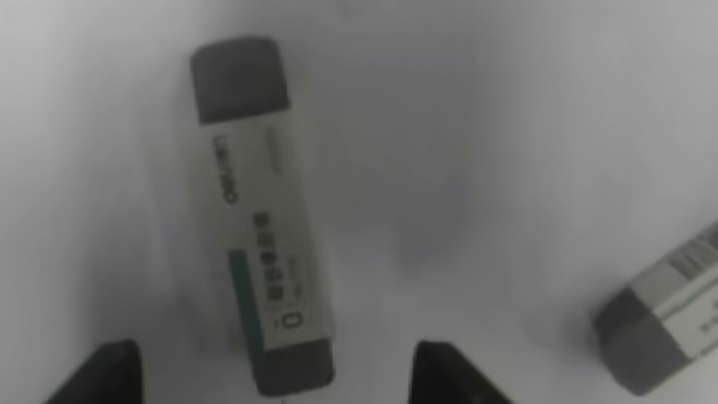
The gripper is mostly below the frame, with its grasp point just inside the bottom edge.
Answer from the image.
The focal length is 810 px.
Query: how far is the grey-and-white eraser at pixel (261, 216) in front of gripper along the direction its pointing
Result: 1.1in
